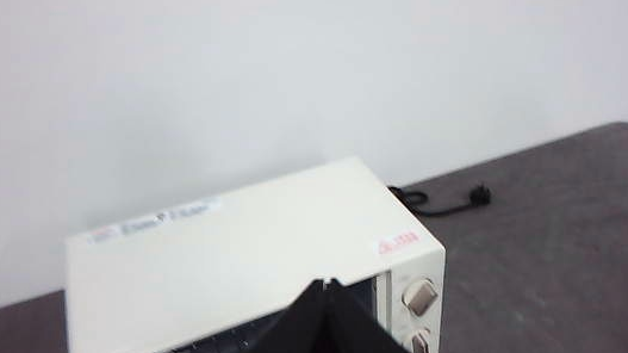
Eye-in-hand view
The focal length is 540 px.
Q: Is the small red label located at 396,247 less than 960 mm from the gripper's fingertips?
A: Yes.
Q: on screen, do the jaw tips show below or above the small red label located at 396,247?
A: Below.
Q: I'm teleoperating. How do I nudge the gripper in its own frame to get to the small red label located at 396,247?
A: Right: 71 mm, down: 176 mm, forward: 384 mm.
